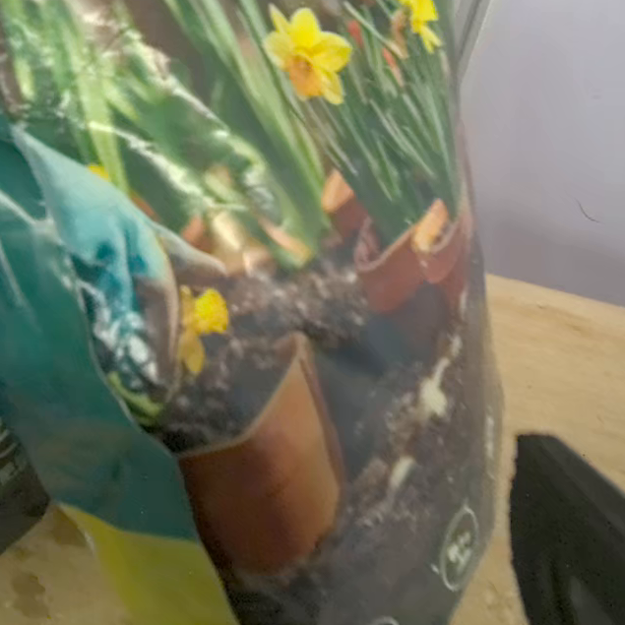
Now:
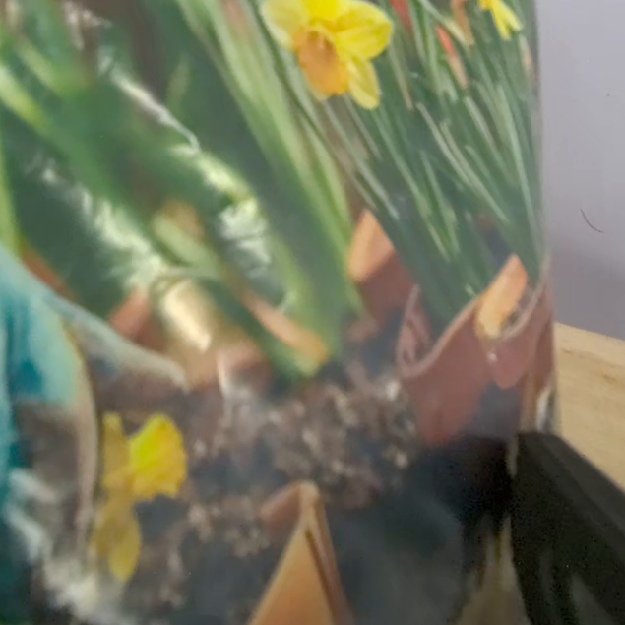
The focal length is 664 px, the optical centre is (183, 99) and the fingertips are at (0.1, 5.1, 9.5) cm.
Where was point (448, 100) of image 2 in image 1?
[390, 96]
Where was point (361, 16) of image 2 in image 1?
[329, 43]
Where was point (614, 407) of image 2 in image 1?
[579, 350]
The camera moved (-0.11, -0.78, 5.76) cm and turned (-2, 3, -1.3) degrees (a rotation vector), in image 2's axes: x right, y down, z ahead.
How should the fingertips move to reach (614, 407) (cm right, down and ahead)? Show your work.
Match in image 1: (579, 350)
Lens distortion: small
Corrected for the turn = (579, 350) rotated by (2, -3, 1.3) degrees = (524, 325)
Parallax in x = 524 - 614 = -90 px
Pixels from centre = 524 - 183 = 341 px
Depth = (focal length * move right - pixels from centre * move ahead) / parallax = (664 * (-0.11) - 341 * 5.76) / (-90) = (-73.04 - 1964.16) / (-90) = -2037.2 / (-90) = 22.6 cm
Right of the camera ~ 14.7 cm
Down from the camera ~ 9.8 cm
Offset = (right, down, depth) - fingertips = (14.7, 9.8, 22.6) - (0.1, 5.1, 9.5) = (14.6, 4.7, 13.1) cm
Is that point where the fingertips would close? no
